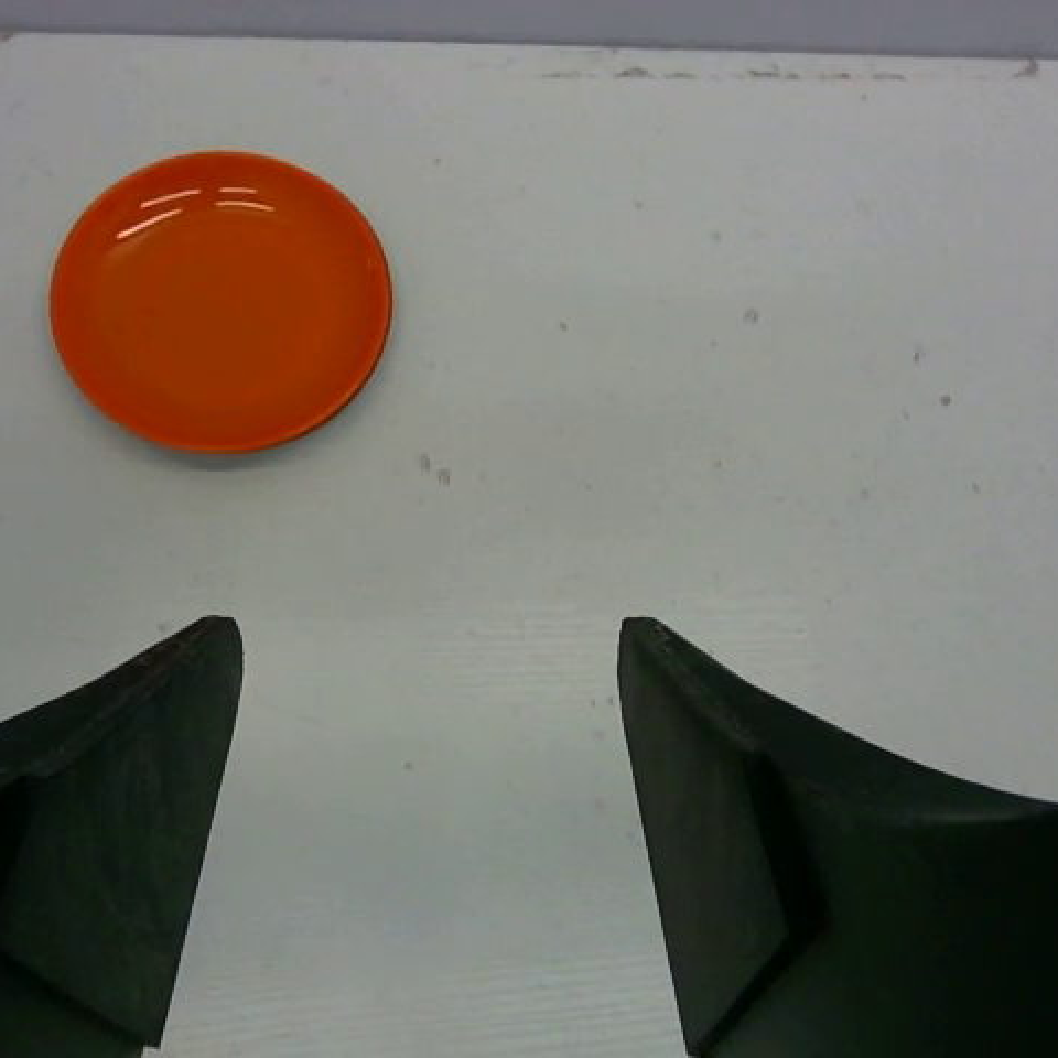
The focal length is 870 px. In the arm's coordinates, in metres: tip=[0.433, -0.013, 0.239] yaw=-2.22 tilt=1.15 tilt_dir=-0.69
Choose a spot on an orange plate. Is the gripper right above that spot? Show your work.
Orange plate: pixel (219, 300)
Where the gripper would land: (401, 719)
Offset right in the image ≈ -0.089 m
Offset up in the image ≈ 0.191 m
Image right, in the arm's axes = (cos(yaw), sin(yaw)) = (cos(-2.22), sin(-2.22)) = (-0.605, -0.797)
Image up, in the arm's axes = (-sin(yaw), cos(yaw)) = (0.797, -0.605)
Move = offset right · image right + offset up · image up = -0.089 · (-0.605, -0.797) + 0.191 · (0.797, -0.605) = (0.206, -0.045) m
New position = tip + move = (0.433, -0.013) + (0.206, -0.045) = (0.639, -0.058) m
Length of the move = √(0.206² + (-0.045)²) = 0.211 m
Lined up (within 0.02 m)? 0.211 ≥ 0.02, so no
